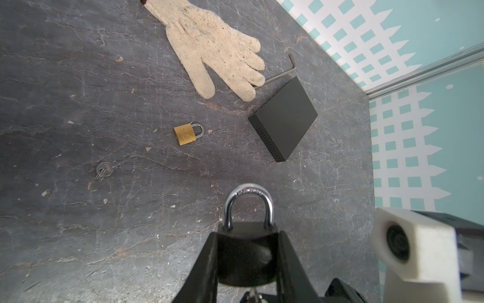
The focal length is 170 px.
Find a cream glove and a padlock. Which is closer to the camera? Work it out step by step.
Cream glove: at (204, 40), depth ≈ 27.9 cm
Padlock: at (185, 136), depth ≈ 23.4 cm
Comparison: 23.4 < 27.9
Answer: padlock
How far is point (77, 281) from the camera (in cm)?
16.4
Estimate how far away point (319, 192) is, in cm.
39.2
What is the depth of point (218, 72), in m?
0.290
